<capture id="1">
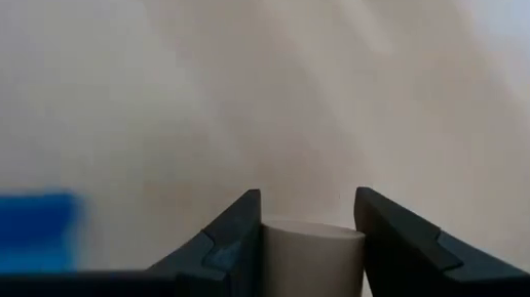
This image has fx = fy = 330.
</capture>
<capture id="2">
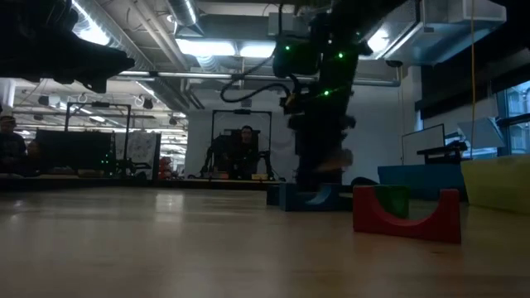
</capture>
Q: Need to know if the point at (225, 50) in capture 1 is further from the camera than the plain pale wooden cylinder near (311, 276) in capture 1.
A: yes
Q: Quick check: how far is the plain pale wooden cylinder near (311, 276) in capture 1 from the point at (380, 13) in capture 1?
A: 13.8 centimeters
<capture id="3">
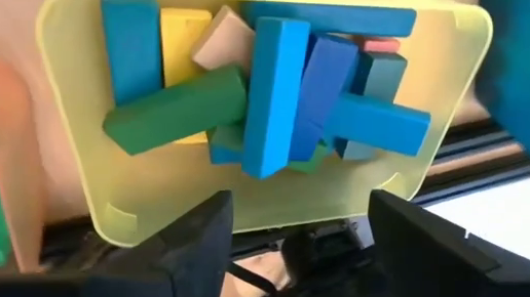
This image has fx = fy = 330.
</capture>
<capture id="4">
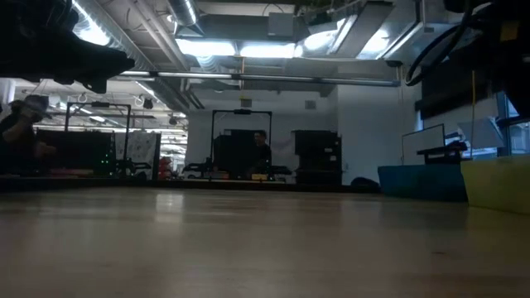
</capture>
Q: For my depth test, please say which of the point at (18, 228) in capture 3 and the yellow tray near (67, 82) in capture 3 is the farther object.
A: the point at (18, 228) in capture 3
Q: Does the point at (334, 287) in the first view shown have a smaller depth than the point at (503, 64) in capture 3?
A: yes
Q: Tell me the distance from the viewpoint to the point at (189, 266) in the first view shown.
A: 6.1 centimeters
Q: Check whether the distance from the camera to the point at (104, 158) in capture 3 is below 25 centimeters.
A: yes
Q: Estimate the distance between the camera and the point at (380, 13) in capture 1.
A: 16.6 centimeters
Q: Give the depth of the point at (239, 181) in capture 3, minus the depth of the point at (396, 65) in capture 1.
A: 3.9 centimeters
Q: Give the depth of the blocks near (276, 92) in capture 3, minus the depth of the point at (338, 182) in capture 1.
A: -2.2 centimeters
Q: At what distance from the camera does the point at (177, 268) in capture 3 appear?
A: 6.1 centimeters
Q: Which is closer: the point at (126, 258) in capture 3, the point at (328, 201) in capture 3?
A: the point at (126, 258) in capture 3
